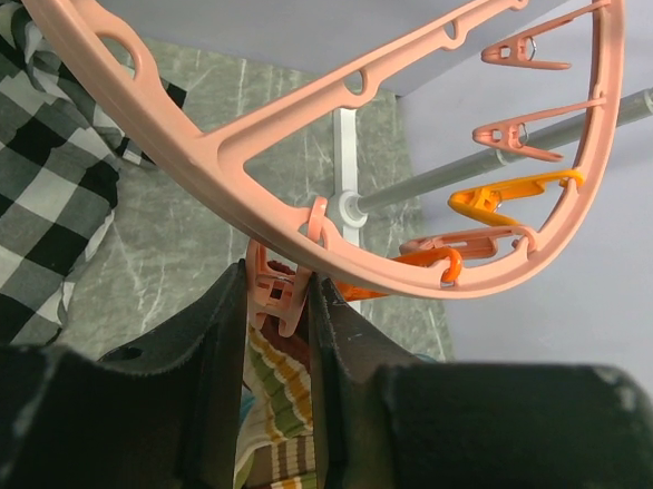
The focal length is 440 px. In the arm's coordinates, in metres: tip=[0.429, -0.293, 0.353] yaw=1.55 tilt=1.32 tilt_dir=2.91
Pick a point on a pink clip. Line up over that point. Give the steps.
Pink clip: at (275, 287)
Where the gripper would land: (281, 276)
Gap right in the image ≈ -0.003 m
Gap up in the image ≈ -0.005 m
Image right, in the arm's axes = (cos(yaw), sin(yaw)) = (cos(1.55), sin(1.55)) = (0.021, 1.000)
Image up, in the arm's axes = (-sin(yaw), cos(yaw)) = (-1.000, 0.021)
Move = gap right * image right + gap up * image up = -0.003 * (0.021, 1.000) + (-0.005) * (-1.000, 0.021) = (0.005, -0.003) m
Target = tip + move = (0.429, -0.293) + (0.005, -0.003) = (0.434, -0.296) m
Length of the move = sqrt(0.005^2 + (-0.003)^2) = 0.006 m
Lined up already (within 0.02 m)? 0.006 < 0.02, so yes
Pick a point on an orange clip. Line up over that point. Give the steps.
Orange clip: at (479, 202)
Where the gripper would land: (281, 276)
Gap right in the image ≈ 0.120 m
Gap up in the image ≈ 0.058 m
Image right, in the arm's axes = (cos(yaw), sin(yaw)) = (cos(1.55), sin(1.55)) = (0.021, 1.000)
Image up, in the arm's axes = (-sin(yaw), cos(yaw)) = (-1.000, 0.021)
Move = gap right * image right + gap up * image up = 0.120 * (0.021, 1.000) + 0.058 * (-1.000, 0.021) = (-0.055, 0.121) m
Target = tip + move = (0.429, -0.293) + (-0.055, 0.121) = (0.374, -0.172) m
Length of the move = sqrt((-0.055)^2 + 0.121^2) = 0.133 m
Lined up already (within 0.02 m)? 0.133 >= 0.02, so no
